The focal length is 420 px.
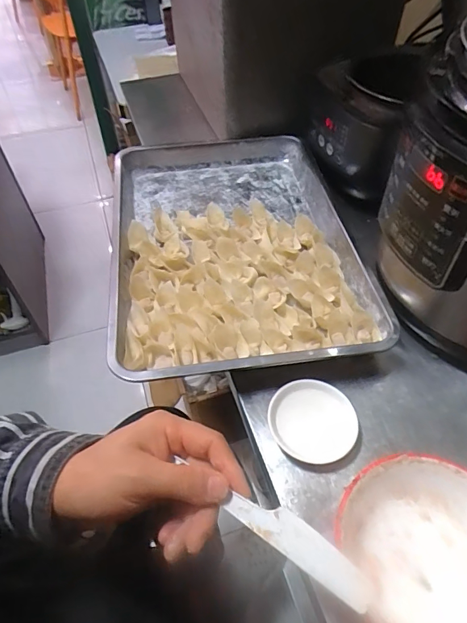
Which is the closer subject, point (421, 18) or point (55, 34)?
point (421, 18)

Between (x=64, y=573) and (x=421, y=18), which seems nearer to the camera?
(x=64, y=573)

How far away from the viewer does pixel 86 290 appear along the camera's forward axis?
159.9cm

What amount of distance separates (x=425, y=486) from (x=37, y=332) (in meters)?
1.23

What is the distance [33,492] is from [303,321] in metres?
0.34

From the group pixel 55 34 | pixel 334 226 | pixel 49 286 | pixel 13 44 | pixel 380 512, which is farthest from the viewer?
pixel 13 44

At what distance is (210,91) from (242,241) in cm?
62.1

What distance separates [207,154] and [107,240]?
1.06 meters

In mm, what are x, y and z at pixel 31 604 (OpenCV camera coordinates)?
(-207, 300, 425)

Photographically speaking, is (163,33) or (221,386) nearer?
(221,386)

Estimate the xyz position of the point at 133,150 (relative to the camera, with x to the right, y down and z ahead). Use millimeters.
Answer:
(-174, -280, 724)

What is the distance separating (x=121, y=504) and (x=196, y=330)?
270 mm

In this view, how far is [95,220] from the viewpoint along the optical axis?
5.704ft

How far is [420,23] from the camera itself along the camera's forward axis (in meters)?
0.70

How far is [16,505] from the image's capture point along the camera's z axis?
0.29 meters

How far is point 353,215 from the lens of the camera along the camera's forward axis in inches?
27.17

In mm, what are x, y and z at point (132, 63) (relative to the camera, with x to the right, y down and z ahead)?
(-290, -714, 1195)

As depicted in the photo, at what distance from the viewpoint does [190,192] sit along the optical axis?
28.48 inches

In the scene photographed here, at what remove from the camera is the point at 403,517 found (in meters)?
0.39

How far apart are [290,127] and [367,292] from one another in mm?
401

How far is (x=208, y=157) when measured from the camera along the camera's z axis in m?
0.75

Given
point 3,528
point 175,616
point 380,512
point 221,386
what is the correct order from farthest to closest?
point 221,386 → point 175,616 → point 380,512 → point 3,528

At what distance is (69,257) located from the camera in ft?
5.38
